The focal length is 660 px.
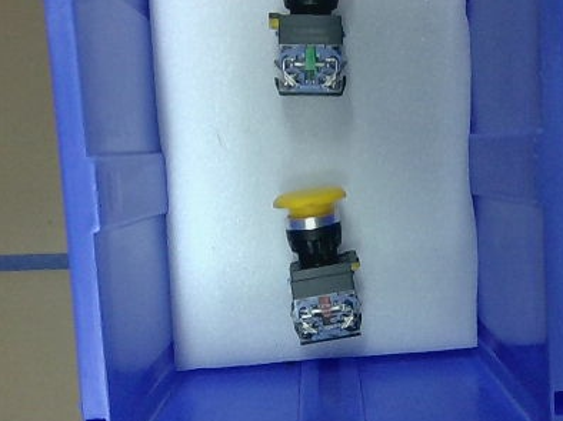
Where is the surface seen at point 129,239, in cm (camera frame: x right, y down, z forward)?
(-7.1, 1.3, 31.4)

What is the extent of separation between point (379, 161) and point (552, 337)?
0.145 m

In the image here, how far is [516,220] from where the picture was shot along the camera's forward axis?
0.960ft

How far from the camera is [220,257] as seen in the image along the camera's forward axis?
0.377 m

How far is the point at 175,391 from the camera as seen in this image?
356 millimetres

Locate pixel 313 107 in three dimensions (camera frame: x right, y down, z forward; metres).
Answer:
(0.018, -0.057, 0.369)

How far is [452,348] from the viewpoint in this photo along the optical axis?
375 millimetres

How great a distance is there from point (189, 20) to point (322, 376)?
207mm

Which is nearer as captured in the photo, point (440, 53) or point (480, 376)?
point (480, 376)

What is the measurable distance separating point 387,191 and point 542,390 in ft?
0.464

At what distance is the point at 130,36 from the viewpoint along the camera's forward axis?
1.099 ft

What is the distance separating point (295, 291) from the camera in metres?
0.346

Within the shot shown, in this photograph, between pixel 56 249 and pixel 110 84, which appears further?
pixel 56 249

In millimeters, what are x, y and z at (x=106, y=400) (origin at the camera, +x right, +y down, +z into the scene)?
(-72, 78, 277)

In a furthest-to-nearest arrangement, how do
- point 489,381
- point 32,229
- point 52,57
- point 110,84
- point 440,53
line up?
point 32,229, point 440,53, point 489,381, point 110,84, point 52,57

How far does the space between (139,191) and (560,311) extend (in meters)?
0.199

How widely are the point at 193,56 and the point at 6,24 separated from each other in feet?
0.380

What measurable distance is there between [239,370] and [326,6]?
8.06 inches

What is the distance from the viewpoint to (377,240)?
1.223ft

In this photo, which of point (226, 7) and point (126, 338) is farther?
point (226, 7)

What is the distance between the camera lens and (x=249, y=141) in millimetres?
371

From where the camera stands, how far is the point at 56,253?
0.405 metres

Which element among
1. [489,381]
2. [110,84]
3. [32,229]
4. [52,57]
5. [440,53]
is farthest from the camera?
[32,229]
